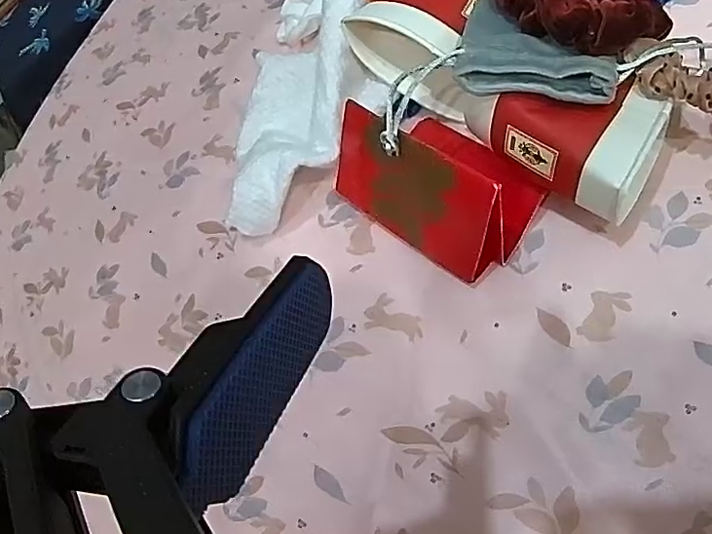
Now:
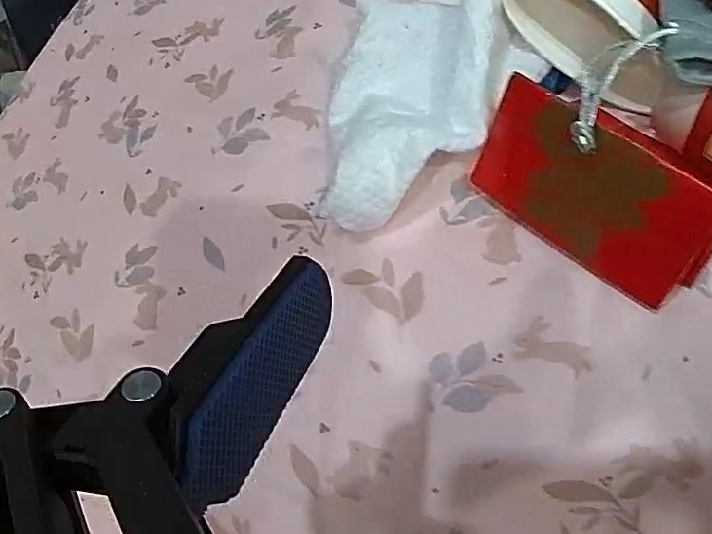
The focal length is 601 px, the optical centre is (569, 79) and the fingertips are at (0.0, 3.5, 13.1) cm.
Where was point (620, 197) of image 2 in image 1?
[431, 192]
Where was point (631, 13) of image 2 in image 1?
[445, 40]
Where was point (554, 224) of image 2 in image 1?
[393, 219]
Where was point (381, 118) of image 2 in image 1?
[265, 146]
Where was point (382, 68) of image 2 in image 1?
[275, 108]
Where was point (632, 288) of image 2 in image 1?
[453, 268]
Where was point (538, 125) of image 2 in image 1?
[370, 139]
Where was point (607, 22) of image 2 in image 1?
[425, 51]
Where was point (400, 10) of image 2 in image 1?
[288, 60]
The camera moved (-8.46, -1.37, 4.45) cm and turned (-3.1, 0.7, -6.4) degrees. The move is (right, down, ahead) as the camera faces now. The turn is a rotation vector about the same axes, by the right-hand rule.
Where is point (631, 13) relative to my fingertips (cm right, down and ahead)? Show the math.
In image 1: (445, 40)
Lens distortion: small
Without the rotation = (445, 40) rotated by (3.1, -0.7, 6.4) degrees = (444, -7)
Parallax in x = 444 - 631 = -187 px
Pixels from centre = 444 - 569 = -125 px
Depth = (focal length * move right - pixels from centre * move ahead) / parallax = (601 * (-8.46) - (-125) * 4.45) / (-187) = (-5084.46 - (-556.25)) / (-187) = -4528.21 / (-187) = 24.2 cm
Right of the camera = (x - centre x) * depth / focal length = (631 - 569) * 24.2 / 601 = 2.5 cm
Down from the camera = (y - centre y) * depth / focal length = (13 - 79) * 24.2 / 601 = -2.7 cm
Offset = (right, down, depth) - fingertips = (2.5, -2.7, 24.2) - (0.0, 3.5, 13.1) = (2.5, -6.2, 11.1) cm
Between the fingers? no
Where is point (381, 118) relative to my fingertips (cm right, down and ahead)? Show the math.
In image 1: (265, 146)
Lens distortion: too large to triangulate
Estimated depth: about 23.4 cm
Right of the camera: about -7.6 cm
Down from the camera: about 1.6 cm
Offset = (right, down, depth) - fingertips = (-7.6, 1.6, 23.4) - (0.0, 3.5, 13.1) = (-7.6, -1.9, 10.3) cm
Between the fingers? no
